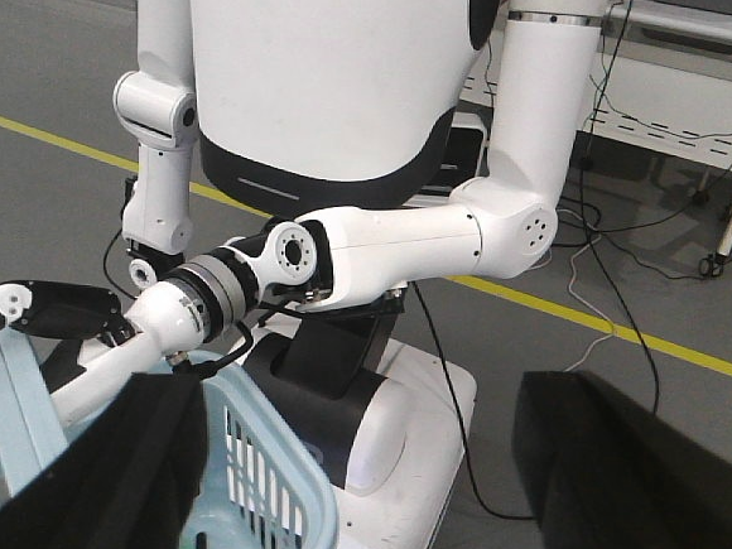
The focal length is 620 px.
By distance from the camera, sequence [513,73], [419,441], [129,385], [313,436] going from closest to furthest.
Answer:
[129,385] < [513,73] < [313,436] < [419,441]

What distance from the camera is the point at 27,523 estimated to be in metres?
0.08

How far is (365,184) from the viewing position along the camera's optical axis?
62.7cm

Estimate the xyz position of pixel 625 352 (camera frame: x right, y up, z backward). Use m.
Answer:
(0.728, -0.219, -1.773)

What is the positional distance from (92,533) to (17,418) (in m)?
0.34

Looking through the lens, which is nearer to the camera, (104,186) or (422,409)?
(422,409)

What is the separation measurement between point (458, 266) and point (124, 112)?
1.597 feet

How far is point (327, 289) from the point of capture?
0.52 meters

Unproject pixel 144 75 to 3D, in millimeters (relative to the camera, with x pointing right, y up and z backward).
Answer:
(-281, 254, -781)

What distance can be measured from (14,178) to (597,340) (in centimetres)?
196.0

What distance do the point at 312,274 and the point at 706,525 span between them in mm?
441

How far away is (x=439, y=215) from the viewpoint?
58.8 cm

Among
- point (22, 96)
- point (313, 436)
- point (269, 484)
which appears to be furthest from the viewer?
point (22, 96)

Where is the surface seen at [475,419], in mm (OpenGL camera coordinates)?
(263, -350, -1522)

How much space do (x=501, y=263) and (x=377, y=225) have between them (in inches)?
5.59

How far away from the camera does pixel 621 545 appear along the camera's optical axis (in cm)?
8.1

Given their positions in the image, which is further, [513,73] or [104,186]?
[104,186]

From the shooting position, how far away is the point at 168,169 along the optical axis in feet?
2.75

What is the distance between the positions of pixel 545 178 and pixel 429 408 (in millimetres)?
613

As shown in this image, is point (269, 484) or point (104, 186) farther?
point (104, 186)

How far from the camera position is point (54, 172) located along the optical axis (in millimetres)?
2181

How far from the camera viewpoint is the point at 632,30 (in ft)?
6.85

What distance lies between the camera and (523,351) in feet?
5.70
